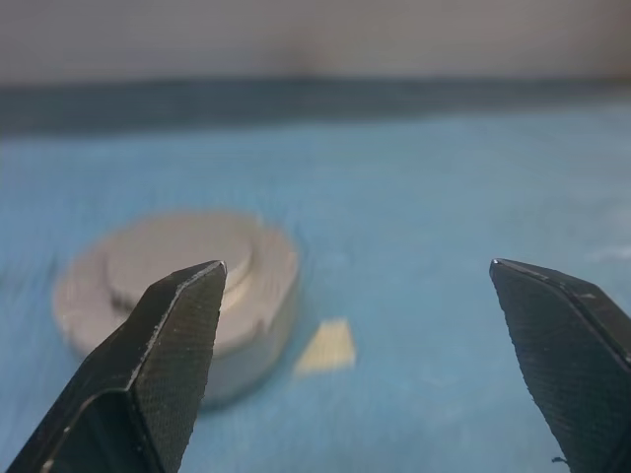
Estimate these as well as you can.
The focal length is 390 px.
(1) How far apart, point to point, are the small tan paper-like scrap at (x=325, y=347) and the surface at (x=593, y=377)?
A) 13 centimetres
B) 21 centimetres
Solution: A
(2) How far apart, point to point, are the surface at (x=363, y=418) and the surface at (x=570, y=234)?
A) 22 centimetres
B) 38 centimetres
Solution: A
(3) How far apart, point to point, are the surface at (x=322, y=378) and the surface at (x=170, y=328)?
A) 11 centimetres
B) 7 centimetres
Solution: A
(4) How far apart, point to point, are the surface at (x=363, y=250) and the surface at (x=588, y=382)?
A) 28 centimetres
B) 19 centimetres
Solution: B
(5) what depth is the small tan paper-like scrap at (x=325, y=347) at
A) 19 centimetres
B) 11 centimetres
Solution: A
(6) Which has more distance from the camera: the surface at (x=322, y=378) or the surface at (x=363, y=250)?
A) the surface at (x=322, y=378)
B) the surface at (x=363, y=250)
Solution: B
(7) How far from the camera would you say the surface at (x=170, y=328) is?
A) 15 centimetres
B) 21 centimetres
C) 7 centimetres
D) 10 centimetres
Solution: C
